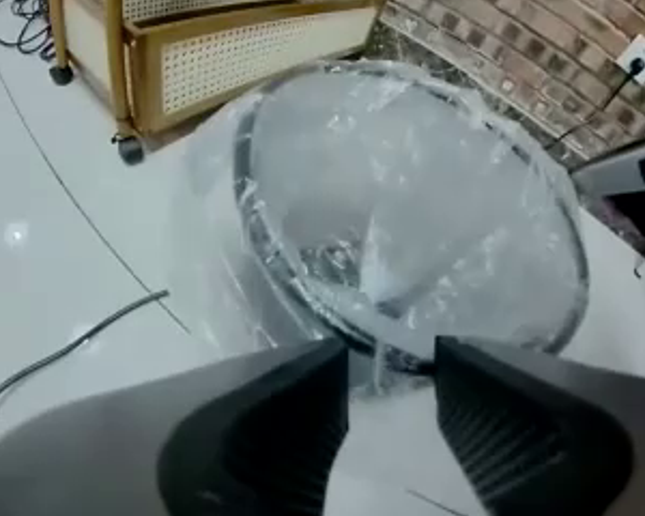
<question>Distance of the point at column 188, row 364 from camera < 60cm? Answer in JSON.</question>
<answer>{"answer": true}</answer>
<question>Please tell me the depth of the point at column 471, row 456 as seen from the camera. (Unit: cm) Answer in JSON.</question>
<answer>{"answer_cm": 8.4}</answer>
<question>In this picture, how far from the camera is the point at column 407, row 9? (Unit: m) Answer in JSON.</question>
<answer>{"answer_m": 0.656}</answer>
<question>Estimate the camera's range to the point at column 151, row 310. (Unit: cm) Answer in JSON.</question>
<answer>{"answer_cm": 35.3}</answer>
